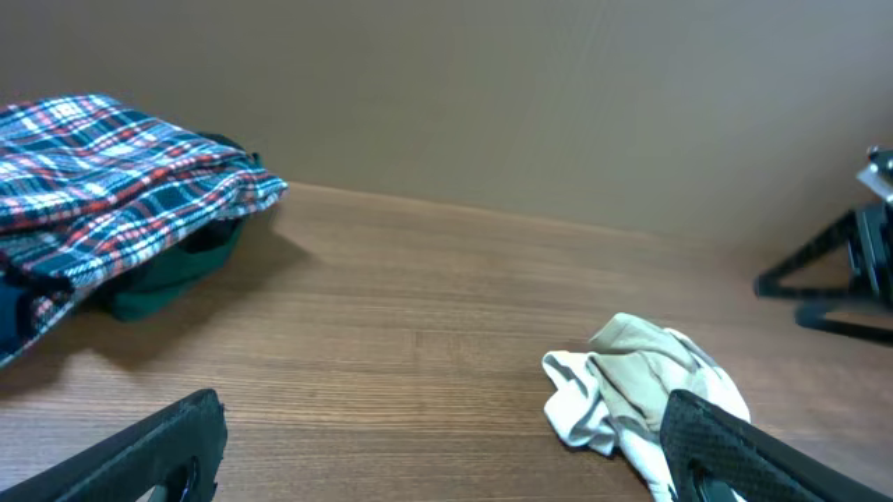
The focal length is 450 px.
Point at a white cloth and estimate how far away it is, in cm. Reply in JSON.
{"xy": [583, 423], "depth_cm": 31.1}
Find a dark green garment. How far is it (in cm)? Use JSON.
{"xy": [134, 294], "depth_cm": 32.5}
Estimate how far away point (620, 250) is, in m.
0.636
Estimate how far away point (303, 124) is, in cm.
55.6
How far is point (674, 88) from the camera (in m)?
0.594
